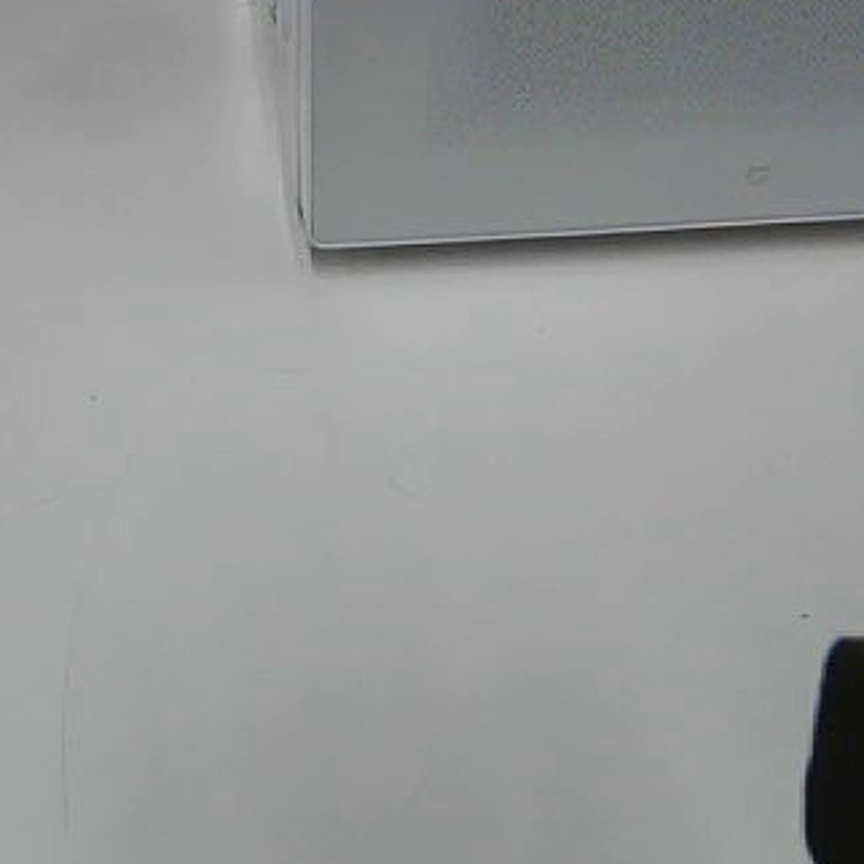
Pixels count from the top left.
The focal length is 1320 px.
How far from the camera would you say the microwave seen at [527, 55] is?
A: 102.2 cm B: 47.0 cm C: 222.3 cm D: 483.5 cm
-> B
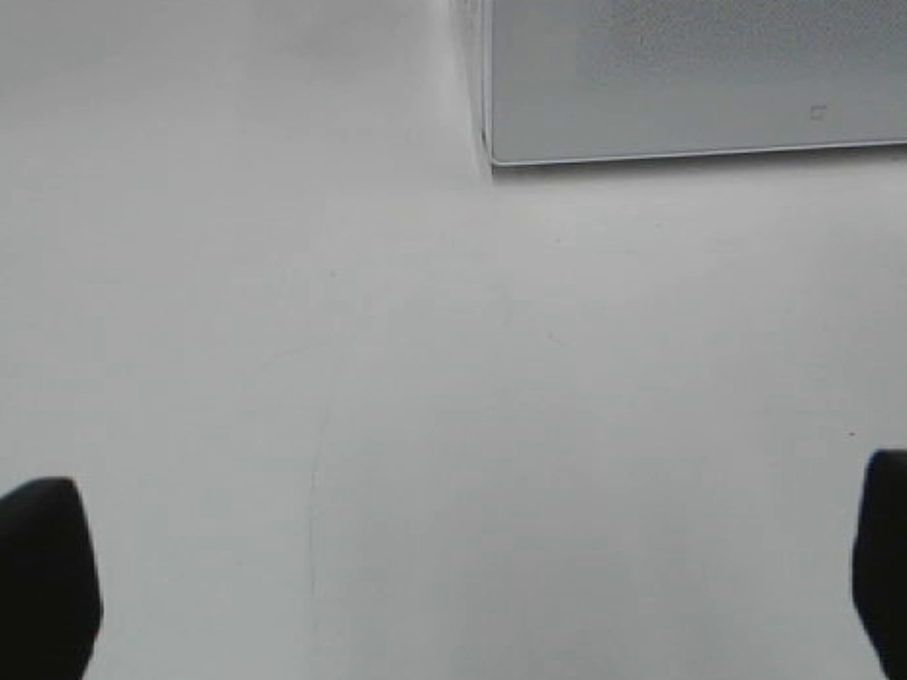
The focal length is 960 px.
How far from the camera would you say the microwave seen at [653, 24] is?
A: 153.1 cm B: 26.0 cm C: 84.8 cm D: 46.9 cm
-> D
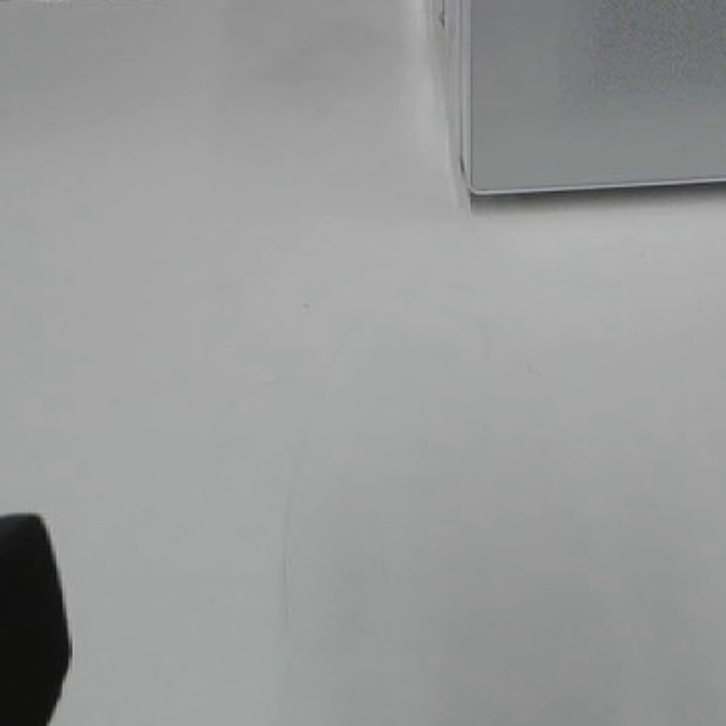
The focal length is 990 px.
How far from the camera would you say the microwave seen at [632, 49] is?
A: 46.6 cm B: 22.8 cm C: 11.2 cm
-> A
